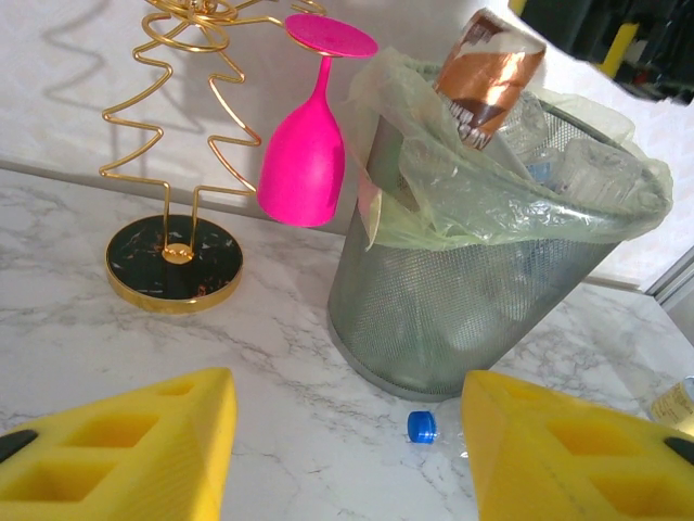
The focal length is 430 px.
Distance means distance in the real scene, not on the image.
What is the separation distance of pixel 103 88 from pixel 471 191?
476mm

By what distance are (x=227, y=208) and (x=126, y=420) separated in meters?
0.594

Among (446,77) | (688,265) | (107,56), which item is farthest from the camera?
(688,265)

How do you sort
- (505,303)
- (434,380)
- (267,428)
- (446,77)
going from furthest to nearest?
(434,380), (267,428), (505,303), (446,77)

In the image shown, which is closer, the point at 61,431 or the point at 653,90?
the point at 61,431

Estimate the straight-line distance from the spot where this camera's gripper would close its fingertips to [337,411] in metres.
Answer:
0.363

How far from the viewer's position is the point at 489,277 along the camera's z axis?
33.4 centimetres

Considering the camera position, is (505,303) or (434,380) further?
(434,380)

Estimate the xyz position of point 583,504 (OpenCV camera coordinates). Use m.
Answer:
(0.028, 0.029, 0.050)

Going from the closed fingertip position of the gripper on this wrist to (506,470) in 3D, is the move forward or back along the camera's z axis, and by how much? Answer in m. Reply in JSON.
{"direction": "back", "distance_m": 0.025}

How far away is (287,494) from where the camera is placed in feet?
1.195

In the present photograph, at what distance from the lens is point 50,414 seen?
360 mm

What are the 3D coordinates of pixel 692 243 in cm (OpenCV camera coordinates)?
(62.8, -2.7, 76.0)

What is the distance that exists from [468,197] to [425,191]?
0.030 metres

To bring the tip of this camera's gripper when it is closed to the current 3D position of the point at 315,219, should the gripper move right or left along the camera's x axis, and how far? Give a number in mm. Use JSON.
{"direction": "left", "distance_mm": 31}

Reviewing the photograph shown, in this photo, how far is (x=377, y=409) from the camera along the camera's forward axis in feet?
1.479

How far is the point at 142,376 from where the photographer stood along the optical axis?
405 millimetres

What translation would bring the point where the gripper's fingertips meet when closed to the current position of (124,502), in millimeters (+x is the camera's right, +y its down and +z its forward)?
(-28, 0, -44)

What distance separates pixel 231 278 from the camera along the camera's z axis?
1.646 feet

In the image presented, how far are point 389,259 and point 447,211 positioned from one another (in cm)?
9.8

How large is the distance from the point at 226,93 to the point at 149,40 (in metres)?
0.099

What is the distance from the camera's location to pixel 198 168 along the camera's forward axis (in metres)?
0.596

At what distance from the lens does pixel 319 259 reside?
1.975 ft

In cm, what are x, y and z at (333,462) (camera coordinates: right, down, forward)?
(-1.1, 19.1, 39.5)

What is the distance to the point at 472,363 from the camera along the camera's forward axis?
431 millimetres

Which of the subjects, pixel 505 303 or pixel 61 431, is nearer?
pixel 61 431

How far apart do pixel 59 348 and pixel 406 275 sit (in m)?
0.335
